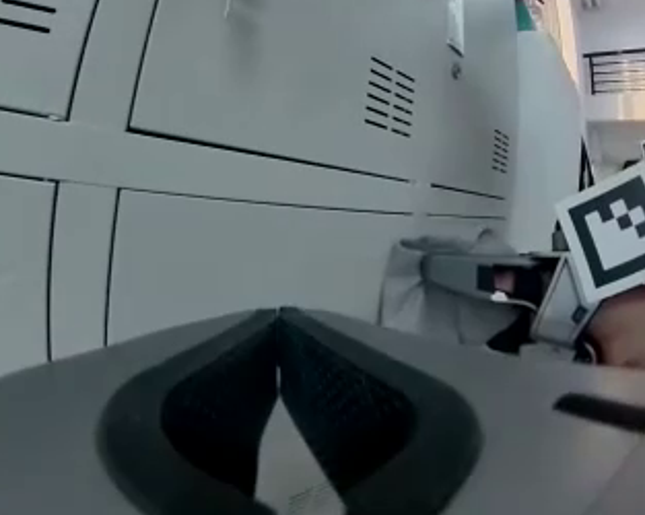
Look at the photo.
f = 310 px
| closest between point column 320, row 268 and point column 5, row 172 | Point column 5, row 172 |
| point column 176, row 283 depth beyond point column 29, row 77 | 0.084 m |
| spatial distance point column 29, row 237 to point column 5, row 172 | 0.035 m |
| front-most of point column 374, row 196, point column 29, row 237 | Point column 29, row 237 |
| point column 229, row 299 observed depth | 0.199 m |
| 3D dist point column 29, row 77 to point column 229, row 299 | 0.170 m |
